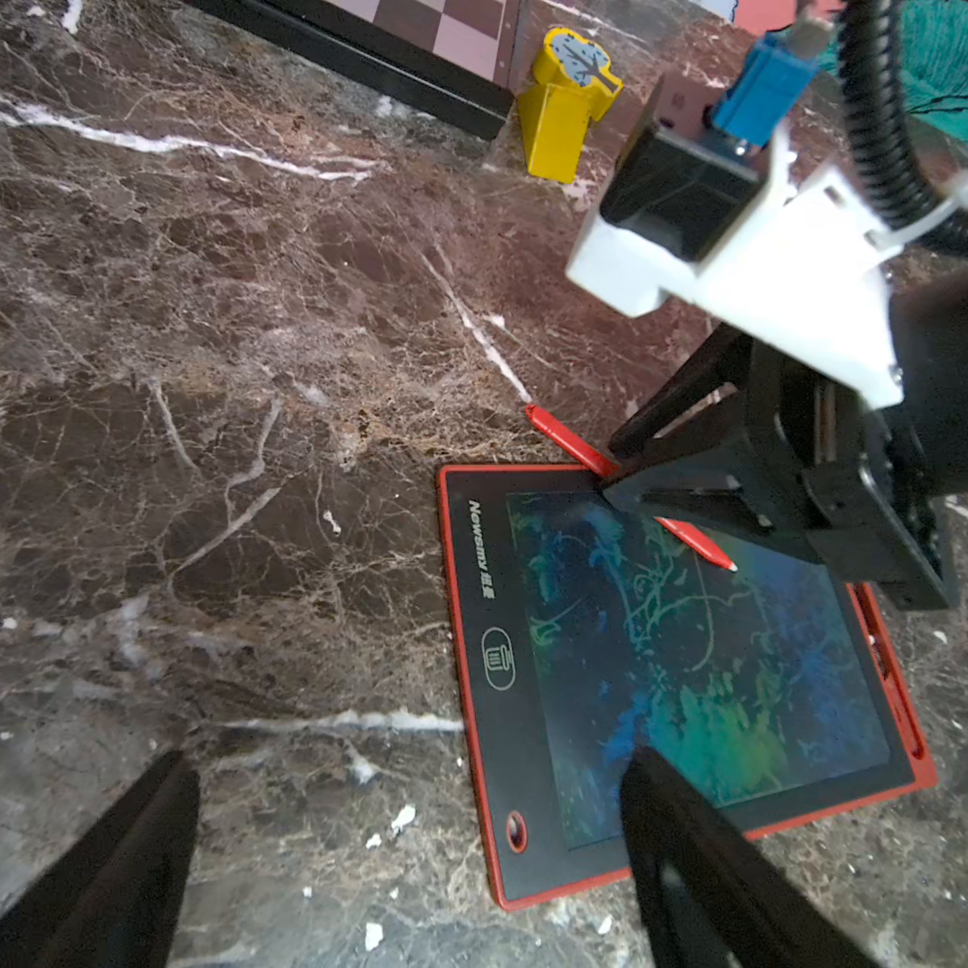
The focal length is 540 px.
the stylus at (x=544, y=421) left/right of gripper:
right
